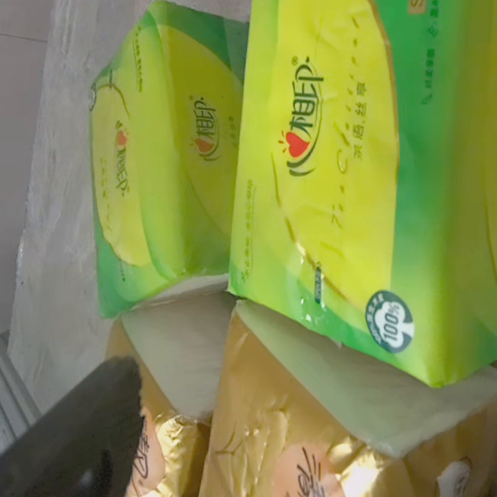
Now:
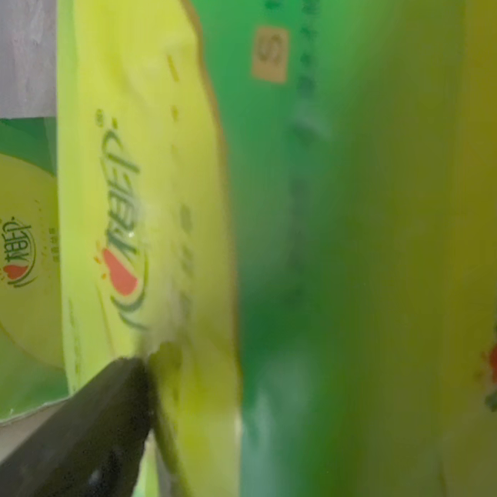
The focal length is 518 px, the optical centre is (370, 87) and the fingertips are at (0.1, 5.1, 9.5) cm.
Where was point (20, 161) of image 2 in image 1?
[210, 53]
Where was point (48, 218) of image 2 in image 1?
[228, 109]
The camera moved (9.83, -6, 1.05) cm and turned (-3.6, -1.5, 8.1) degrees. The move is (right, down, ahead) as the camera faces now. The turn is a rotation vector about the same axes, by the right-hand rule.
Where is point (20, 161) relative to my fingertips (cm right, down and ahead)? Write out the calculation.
Same point in image 1: (210, 53)
Lens distortion: small
Without the rotation = (210, 53) rotated by (3.6, 1.5, -8.1) degrees = (219, 43)
Shift in x = 219 - 20 = 199 px
Pixels from centre = 219 - 370 = -151 px
Depth = (focal length × move right - pixels from centre × move ahead) / shift = (518 × 9.83 - (-151) × 1.05) / 199 = (5091.94 - (-158.55)) / 199 = 5250.49 / 199 = 26.4 cm
Right of the camera ≈ -17.8 cm
Down from the camera ≈ 3.5 cm
Offset = (right, down, depth) - fingertips = (-17.8, 3.5, 26.4) - (0.1, 5.1, 9.5) = (-17.9, -1.6, 16.9) cm
Between the fingers? no
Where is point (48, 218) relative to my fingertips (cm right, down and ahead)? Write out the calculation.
Same point in image 1: (228, 109)
Lens distortion: small
Without the rotation = (228, 109) rotated by (3.6, 1.5, -8.1) degrees = (245, 95)
Shift in x = 245 - 48 = 197 px
Pixels from centre = 245 - 370 = -125 px
Depth = (focal length × move right - pixels from centre × move ahead) / shift = (518 × 9.83 - (-125) × 1.05) / 197 = (5091.94 - (-131.25)) / 197 = 5223.19 / 197 = 26.5 cm
Right of the camera ≈ -16.5 cm
Down from the camera ≈ 6.2 cm
Offset = (right, down, depth) - fingertips = (-16.5, 6.2, 26.5) - (0.1, 5.1, 9.5) = (-16.6, 1.1, 17.0) cm
Between the fingers? no
